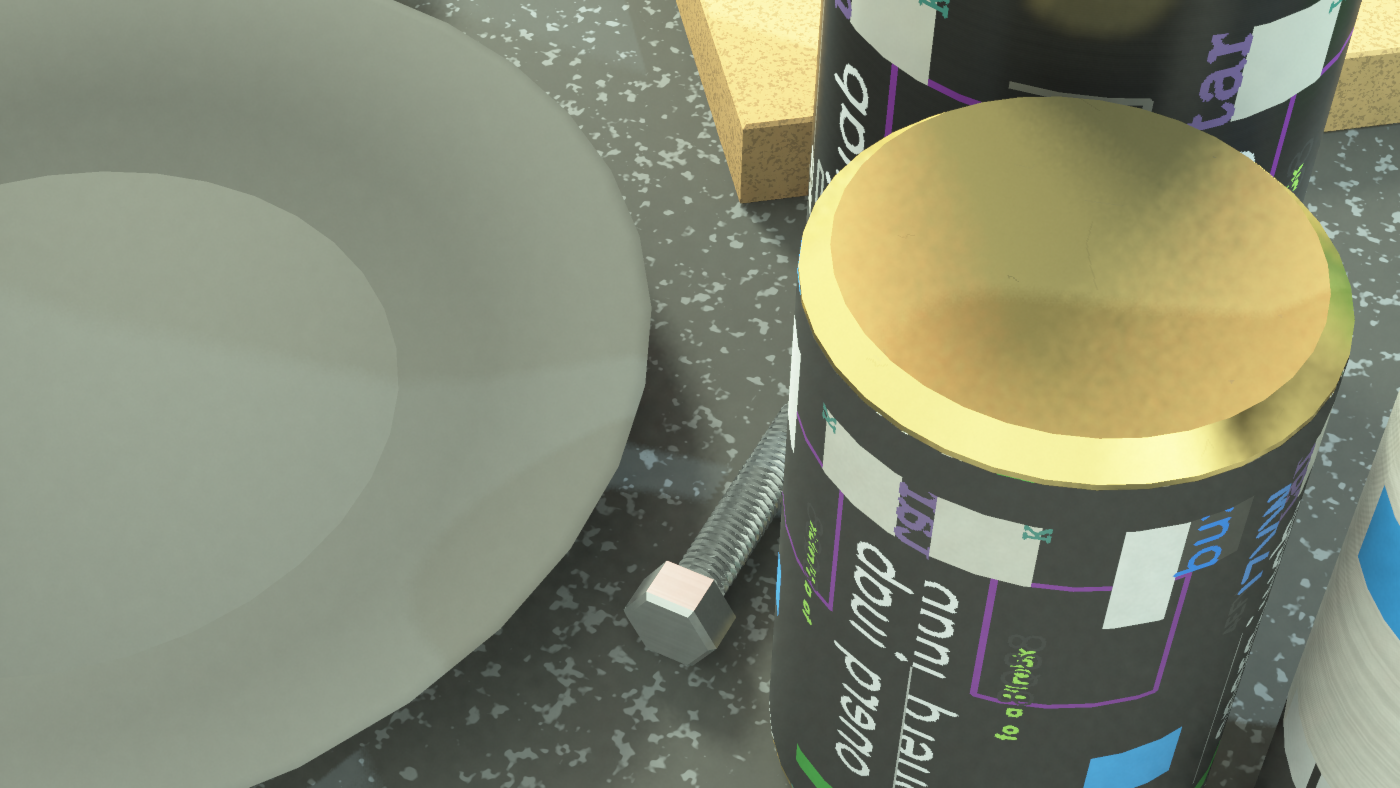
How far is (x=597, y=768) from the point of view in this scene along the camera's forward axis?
1.182 ft

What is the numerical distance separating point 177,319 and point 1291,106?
0.216 meters

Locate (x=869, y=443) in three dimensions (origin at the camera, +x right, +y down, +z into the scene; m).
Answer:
(0.022, 0.006, 0.279)

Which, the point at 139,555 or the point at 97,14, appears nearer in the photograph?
the point at 139,555

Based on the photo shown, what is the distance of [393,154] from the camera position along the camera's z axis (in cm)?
44.8

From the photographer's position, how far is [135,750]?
0.343 m

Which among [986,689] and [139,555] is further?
[139,555]

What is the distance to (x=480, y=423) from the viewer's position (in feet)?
1.309

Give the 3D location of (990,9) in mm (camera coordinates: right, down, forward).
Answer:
(43, -57, 320)

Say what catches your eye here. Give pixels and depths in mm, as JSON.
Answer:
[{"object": "bolt", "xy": [698, 587], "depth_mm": 367}]

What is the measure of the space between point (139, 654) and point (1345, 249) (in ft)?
0.838

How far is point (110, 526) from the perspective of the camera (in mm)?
389

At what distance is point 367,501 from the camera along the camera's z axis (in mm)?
393

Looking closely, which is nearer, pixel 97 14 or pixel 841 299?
pixel 841 299

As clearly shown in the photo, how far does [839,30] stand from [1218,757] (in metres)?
0.137

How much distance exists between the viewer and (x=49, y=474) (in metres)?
0.397

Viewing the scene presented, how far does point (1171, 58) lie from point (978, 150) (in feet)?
0.128

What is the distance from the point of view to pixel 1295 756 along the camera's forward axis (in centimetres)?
31.2
